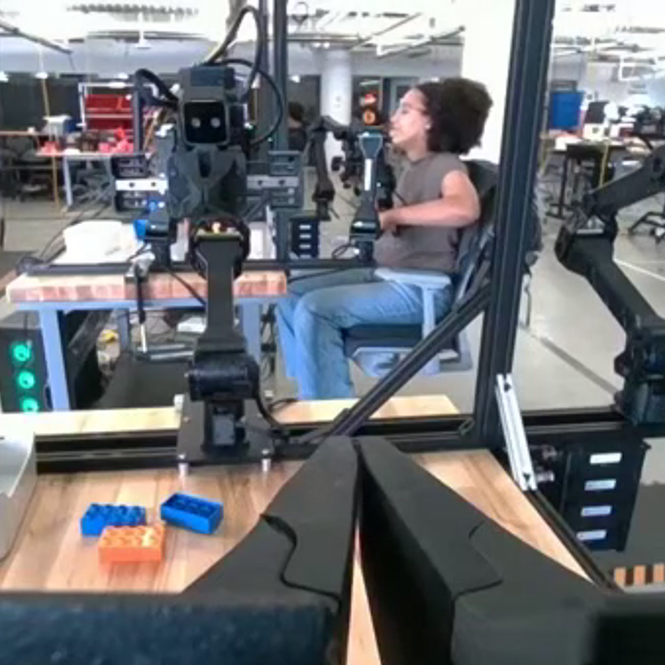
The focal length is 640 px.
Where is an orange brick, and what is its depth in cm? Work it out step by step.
Location: (130, 542)
Opposite edges: (99, 543), (163, 543)
Size in pixels = 163 − 99 = 64 px
Actual size ≈ 6.6 cm
Distance from the camera = focal length × actual size / size in pixels = 640 × 6.6 / 64 = 66.0 cm
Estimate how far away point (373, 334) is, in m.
2.16
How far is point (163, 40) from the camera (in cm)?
463.7
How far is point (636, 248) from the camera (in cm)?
535.7
